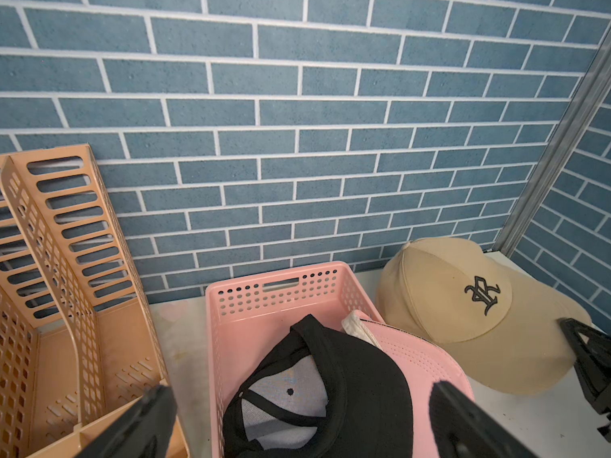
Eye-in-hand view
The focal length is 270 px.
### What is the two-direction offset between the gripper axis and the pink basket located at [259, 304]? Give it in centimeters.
7.4 cm to the left; 24.0 cm down

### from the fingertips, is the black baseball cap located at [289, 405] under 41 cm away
Yes

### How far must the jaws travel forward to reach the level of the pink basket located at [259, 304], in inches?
About 12.6 in

